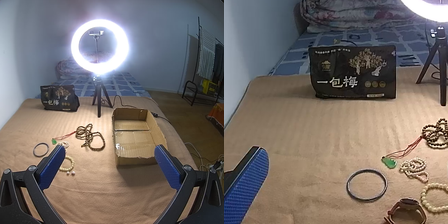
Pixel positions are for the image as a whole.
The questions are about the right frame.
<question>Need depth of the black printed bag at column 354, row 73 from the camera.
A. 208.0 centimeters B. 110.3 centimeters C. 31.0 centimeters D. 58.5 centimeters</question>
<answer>D</answer>
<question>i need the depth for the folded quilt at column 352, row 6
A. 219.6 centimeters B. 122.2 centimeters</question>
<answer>B</answer>
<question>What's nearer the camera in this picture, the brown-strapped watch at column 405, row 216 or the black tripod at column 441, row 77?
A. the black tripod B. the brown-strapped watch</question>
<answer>B</answer>
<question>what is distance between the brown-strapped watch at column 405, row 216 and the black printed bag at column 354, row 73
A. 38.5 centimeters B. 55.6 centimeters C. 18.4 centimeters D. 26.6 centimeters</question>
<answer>A</answer>
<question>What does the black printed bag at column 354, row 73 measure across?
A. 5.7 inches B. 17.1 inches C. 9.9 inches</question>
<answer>A</answer>
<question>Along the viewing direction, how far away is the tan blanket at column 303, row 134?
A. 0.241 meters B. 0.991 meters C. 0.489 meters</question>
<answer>C</answer>
